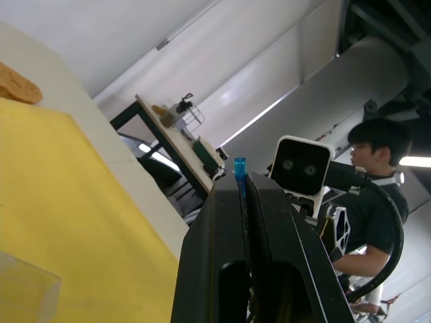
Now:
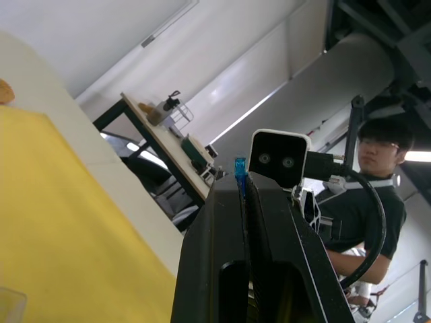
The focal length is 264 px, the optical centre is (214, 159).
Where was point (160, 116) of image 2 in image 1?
[173, 118]
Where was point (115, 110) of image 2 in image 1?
[130, 112]
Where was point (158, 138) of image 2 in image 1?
[171, 139]
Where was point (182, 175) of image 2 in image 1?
[193, 177]
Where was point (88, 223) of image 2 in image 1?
[109, 217]
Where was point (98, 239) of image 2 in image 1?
[119, 233]
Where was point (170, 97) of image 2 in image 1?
[183, 100]
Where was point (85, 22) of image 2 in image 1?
[104, 27]
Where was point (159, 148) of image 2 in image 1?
[172, 149]
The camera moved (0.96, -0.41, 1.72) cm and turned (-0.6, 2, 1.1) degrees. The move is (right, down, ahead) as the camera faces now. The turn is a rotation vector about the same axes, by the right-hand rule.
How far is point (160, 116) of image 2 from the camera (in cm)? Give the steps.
Match in image 1: (173, 118)
Lens distortion: small
Corrected for the turn = (173, 118) rotated by (0.6, -2, -1.1) degrees = (163, 116)
Parallax in x = 163 - 160 = 3 px, too small to triangulate
Estimated depth ~ 148.6 cm
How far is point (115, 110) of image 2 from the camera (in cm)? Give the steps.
Match in image 1: (130, 112)
Lens distortion: small
Corrected for the turn = (130, 112) rotated by (0.6, -2, -1.1) degrees = (119, 110)
Parallax in x = 119 - 115 = 4 px, too small to triangulate
Estimated depth ~ 133.4 cm
